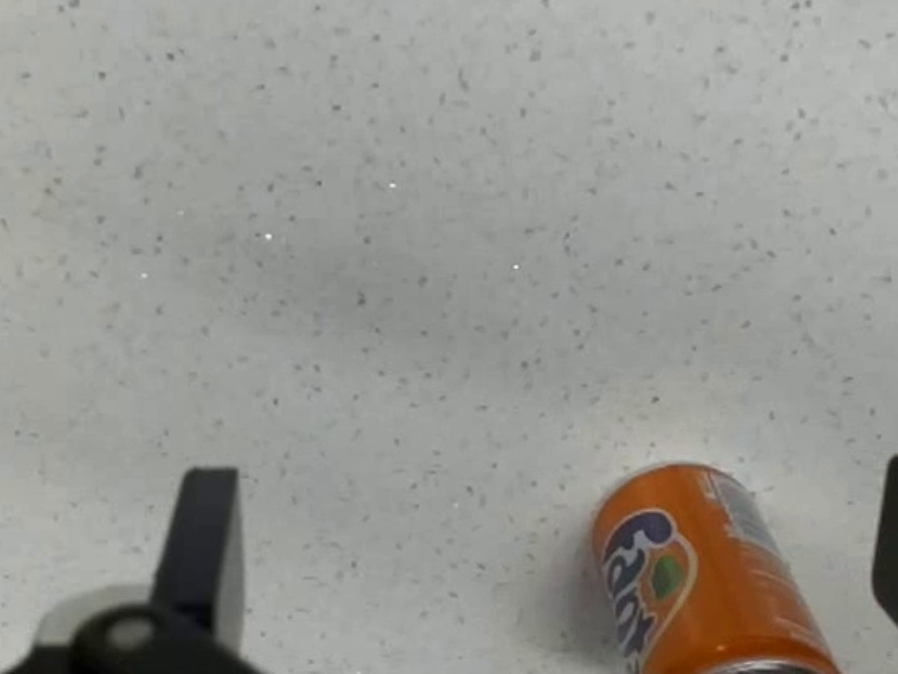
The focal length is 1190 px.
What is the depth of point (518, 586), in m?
0.42
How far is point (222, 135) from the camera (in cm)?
36.2
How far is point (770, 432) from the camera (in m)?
0.40
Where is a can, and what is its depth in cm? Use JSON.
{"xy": [727, 661], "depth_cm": 31.5}
